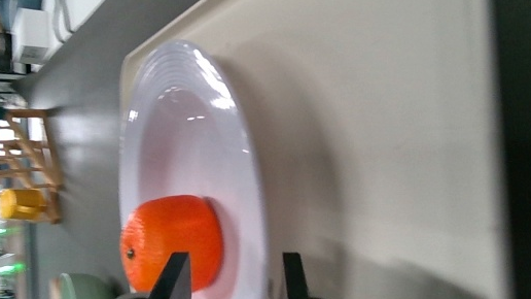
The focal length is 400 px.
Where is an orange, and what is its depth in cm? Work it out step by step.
Position in the image: (172, 241)
Edge pixels: (120, 243), (223, 243)
Size in the image = 223 - 120 = 103 px
Physical size: about 6.8 cm
Depth = focal length * physical size / size in the image = 400 * 6.8 / 103 = 26.4 cm
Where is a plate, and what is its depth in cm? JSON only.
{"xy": [188, 118], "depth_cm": 29.7}
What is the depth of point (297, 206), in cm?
21.0
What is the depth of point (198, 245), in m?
0.256
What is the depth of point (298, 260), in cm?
15.0
